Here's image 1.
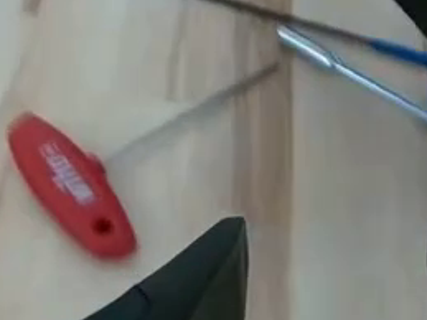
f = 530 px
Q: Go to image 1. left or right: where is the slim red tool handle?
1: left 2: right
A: 1: left
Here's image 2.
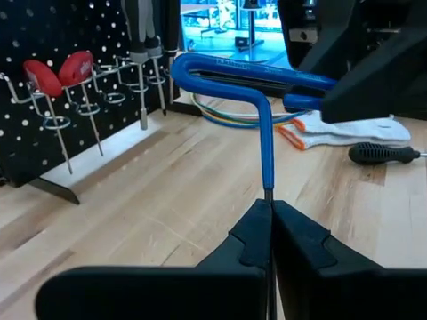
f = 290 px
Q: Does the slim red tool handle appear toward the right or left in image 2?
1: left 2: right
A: 1: left
